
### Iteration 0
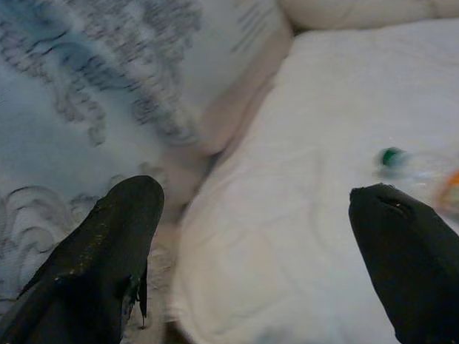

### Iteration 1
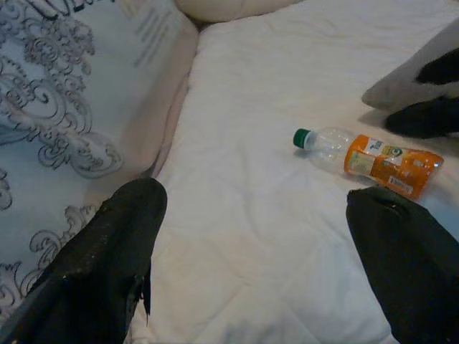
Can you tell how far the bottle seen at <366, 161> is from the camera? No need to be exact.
approximately 14 inches
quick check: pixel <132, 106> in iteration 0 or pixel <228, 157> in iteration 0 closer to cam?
pixel <132, 106> in iteration 0
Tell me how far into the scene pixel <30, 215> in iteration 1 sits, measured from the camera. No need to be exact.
approximately 11 inches
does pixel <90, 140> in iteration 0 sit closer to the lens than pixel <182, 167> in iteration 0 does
yes
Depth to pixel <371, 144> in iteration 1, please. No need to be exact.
approximately 15 inches
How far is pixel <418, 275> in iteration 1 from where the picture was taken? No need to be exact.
approximately 3 inches
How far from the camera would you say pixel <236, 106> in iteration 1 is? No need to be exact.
approximately 24 inches
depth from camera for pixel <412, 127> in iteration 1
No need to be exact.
approximately 16 inches
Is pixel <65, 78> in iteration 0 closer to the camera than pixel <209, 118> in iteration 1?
yes
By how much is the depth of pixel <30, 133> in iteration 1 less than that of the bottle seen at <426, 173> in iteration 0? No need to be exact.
2 inches
